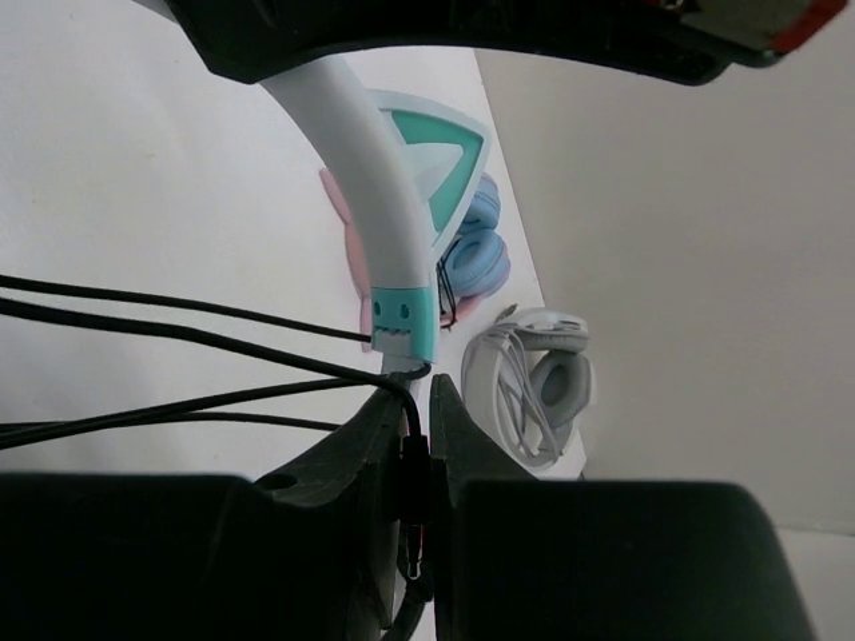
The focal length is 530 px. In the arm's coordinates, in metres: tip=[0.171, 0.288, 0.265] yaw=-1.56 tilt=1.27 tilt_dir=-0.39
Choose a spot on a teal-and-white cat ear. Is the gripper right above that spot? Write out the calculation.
Teal-and-white cat ear: at (446, 143)
Spot straight below the gripper: (410, 384)
Gap right in the image ≈ 0.003 m
Gap up in the image ≈ 0.074 m
Image right, in the arm's axes = (cos(yaw), sin(yaw)) = (cos(-1.56), sin(-1.56)) = (0.011, -1.000)
Image up, in the arm's axes = (-sin(yaw), cos(yaw)) = (1.000, 0.011)
Move = gap right × image right + gap up × image up = 0.003 × (0.011, -1.000) + 0.074 × (1.000, 0.011) = (0.074, -0.002) m
Target = tip + move = (0.171, 0.288) + (0.074, -0.002) = (0.245, 0.286) m
Distance to move = √(0.074² + (-0.002)²) = 0.074 m
Lined up (within 0.02 m)? 0.074 ≥ 0.02, so no
